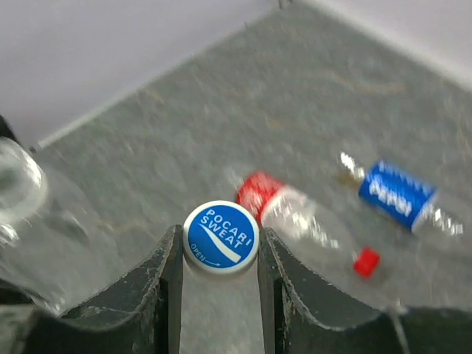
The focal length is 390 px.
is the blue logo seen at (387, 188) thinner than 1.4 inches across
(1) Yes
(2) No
2
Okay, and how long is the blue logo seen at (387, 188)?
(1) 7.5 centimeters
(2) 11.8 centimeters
1
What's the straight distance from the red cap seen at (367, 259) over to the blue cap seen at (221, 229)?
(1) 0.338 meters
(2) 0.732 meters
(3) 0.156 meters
1
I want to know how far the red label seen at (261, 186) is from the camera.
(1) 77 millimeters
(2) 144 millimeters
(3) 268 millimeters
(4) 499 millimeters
4
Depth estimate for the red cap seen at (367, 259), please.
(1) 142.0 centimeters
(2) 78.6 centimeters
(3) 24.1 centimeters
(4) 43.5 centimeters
4
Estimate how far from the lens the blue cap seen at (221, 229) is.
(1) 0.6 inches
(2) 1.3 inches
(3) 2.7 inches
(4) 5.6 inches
4
